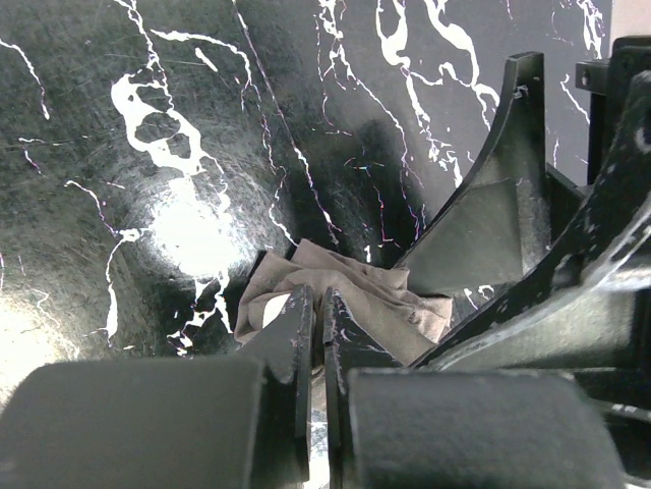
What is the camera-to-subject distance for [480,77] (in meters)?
0.23

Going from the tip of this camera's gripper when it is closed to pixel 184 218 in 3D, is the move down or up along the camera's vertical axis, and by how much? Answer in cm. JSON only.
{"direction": "up", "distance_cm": 3.1}

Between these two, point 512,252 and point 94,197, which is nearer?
point 94,197

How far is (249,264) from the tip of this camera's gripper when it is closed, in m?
0.04

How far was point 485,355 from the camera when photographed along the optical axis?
0.355 ft

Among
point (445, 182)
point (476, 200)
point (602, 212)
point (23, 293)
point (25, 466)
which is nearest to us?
point (25, 466)

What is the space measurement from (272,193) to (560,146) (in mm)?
212

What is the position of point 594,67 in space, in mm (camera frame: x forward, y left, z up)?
(133, -91, 61)

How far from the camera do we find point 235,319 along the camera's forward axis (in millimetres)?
172

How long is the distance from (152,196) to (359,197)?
0.314 ft

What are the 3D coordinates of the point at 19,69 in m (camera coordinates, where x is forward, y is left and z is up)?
(0.136, 0.106, 0.062)

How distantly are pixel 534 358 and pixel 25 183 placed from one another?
0.564 feet

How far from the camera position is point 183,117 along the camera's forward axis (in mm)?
160

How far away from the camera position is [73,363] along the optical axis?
3.4 cm

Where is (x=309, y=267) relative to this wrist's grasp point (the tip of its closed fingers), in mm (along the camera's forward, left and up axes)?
(33, 6, 11)

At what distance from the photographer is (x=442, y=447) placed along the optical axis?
0.04m

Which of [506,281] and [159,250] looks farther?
[506,281]

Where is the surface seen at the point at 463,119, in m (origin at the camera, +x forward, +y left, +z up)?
(0.229, -0.079, 0.075)

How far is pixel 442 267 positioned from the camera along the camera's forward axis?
19.5cm

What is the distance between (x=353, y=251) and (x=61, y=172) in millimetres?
126

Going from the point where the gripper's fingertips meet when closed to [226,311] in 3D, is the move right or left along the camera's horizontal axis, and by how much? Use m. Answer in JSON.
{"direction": "left", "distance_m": 0.041}

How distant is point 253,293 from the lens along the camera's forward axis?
17.4 centimetres

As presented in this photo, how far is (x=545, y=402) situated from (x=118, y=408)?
3.5cm

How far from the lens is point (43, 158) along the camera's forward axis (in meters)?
0.14

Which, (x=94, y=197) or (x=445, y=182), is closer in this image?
(x=94, y=197)

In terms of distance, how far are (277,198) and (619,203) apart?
13.0cm

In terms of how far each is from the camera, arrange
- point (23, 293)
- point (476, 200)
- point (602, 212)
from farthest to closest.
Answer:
point (476, 200) > point (23, 293) > point (602, 212)
